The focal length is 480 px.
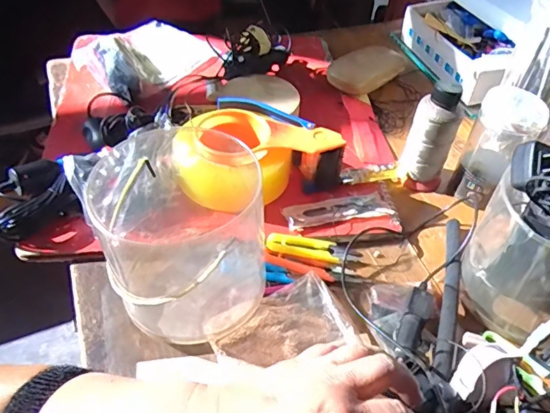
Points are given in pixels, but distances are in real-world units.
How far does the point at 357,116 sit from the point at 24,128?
3.122 ft

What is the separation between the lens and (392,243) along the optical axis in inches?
19.81

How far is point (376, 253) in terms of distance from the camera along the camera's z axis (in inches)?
19.28

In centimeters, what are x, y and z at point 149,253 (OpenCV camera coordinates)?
(-11.8, 4.4, 45.7)

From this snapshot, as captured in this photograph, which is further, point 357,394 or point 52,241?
point 52,241

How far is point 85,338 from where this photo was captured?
15.85 inches

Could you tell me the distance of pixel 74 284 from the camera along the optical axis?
0.434 meters

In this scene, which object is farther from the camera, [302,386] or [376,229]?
[376,229]

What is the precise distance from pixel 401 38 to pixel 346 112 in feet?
0.811

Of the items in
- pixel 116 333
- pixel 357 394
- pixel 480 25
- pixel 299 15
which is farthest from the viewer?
pixel 299 15

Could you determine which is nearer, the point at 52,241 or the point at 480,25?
the point at 52,241

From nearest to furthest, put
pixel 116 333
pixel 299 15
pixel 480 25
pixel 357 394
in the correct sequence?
pixel 357 394 → pixel 116 333 → pixel 480 25 → pixel 299 15

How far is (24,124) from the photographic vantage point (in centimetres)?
121.2

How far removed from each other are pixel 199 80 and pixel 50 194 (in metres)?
0.235

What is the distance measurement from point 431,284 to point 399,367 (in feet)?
0.621

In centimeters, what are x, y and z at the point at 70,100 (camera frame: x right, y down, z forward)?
(-26.9, -13.9, 64.2)

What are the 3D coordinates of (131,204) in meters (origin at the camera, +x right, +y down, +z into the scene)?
(-0.140, -0.002, 0.474)

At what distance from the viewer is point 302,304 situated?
0.432 metres

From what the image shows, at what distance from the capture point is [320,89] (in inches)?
26.34

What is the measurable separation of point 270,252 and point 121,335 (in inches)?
5.95

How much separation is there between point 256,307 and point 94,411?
168 mm

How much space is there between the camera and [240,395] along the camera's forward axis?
0.868 feet

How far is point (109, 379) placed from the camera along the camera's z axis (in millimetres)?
284
